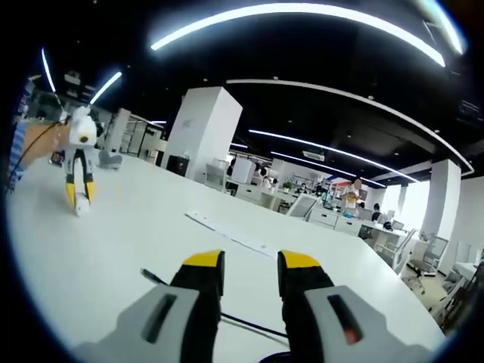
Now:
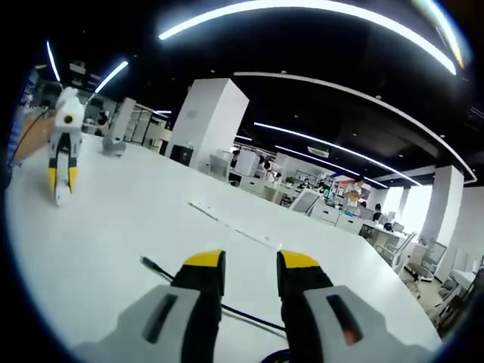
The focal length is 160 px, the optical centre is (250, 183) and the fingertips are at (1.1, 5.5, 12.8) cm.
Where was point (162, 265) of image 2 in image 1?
[161, 277]
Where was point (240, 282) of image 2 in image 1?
[239, 290]
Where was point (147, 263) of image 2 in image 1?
[147, 274]
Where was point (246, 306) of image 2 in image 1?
[244, 313]
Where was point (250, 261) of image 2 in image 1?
[248, 269]
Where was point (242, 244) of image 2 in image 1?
[239, 253]
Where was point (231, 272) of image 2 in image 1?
[229, 277]
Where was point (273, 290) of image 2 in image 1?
[271, 297]
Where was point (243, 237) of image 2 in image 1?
[239, 247]
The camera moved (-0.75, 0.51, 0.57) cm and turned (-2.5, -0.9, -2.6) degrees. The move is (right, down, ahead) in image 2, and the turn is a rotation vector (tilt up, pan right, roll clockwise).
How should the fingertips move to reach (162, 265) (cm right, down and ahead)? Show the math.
Same point in image 1: (161, 277)
Lens distortion: too large to triangulate
Estimated depth ≈ 17.7 cm
Right of the camera ≈ -12.2 cm
Down from the camera ≈ 11.5 cm
Offset = (right, down, depth) - fingertips = (-12.2, 11.5, 17.7) - (1.1, 5.5, 12.8) = (-13.3, 6.0, 4.9) cm
Would the fingertips close on that exact spot? no
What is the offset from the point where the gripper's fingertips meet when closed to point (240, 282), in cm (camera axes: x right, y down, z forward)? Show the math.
Same point in image 1: (239, 290)
Lens distortion: too large to triangulate
Estimated depth ≈ 20.8 cm
Right of the camera ≈ -1.4 cm
Down from the camera ≈ 15.0 cm
Offset = (right, down, depth) - fingertips = (-1.4, 15.0, 20.8) - (1.1, 5.5, 12.8) = (-2.5, 9.5, 8.0) cm
Would the fingertips close on that exact spot? no
